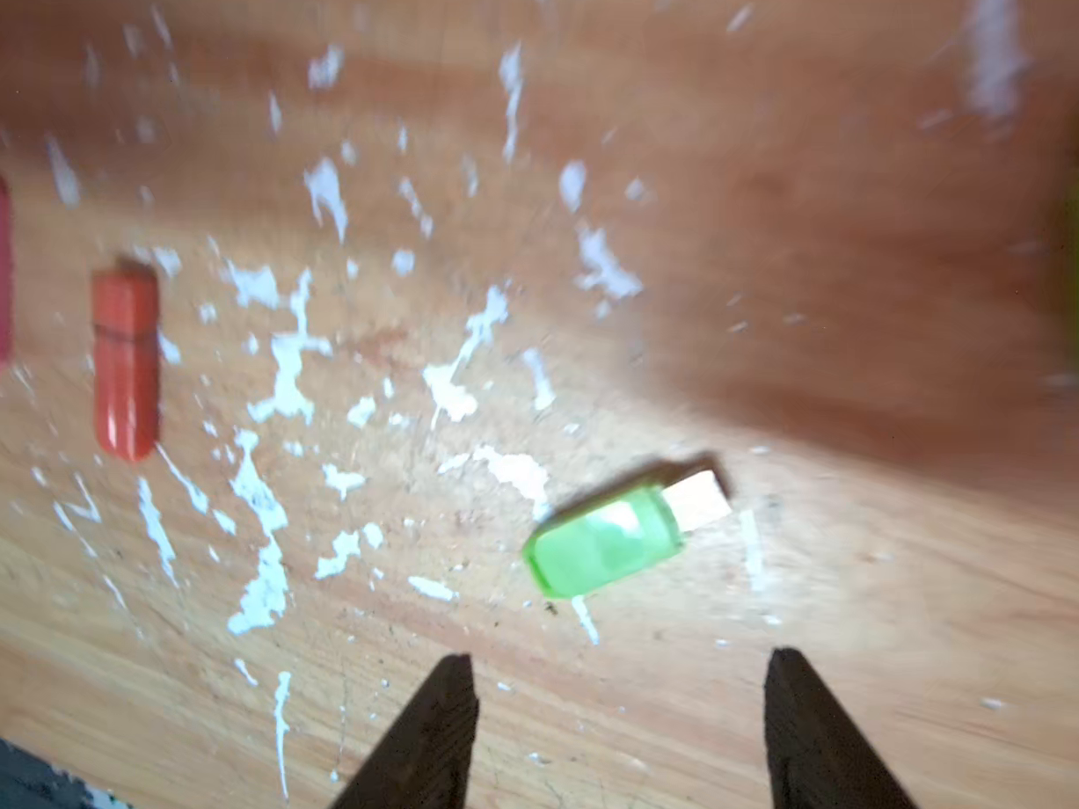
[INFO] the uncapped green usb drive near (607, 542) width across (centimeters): 1.9
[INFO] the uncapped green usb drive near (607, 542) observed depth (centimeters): 15.4
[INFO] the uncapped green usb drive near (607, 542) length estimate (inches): 2.2
